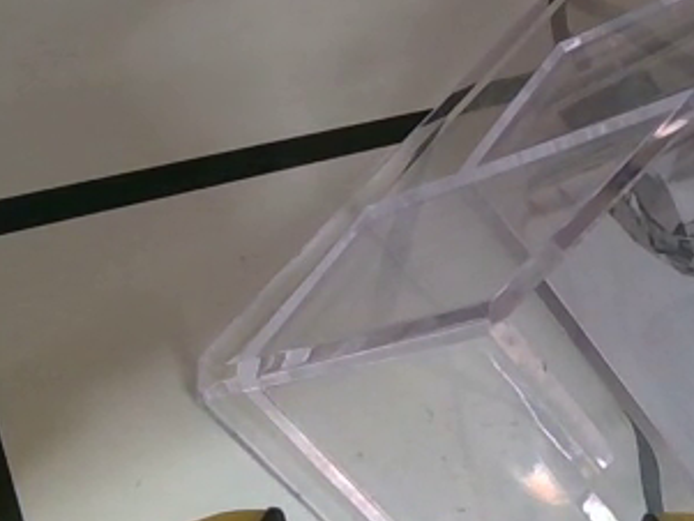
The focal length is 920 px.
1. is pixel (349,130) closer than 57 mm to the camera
no
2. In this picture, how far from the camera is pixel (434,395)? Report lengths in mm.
It's about 138 mm away.
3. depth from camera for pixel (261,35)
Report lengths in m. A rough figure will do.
Pixel (261,35) sits about 0.12 m away.
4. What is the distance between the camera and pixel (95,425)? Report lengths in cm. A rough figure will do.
Its depth is about 12 cm.
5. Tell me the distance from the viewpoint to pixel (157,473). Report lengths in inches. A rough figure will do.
Close to 5 in.
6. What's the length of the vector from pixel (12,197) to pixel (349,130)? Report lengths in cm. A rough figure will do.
Looks like 5 cm.
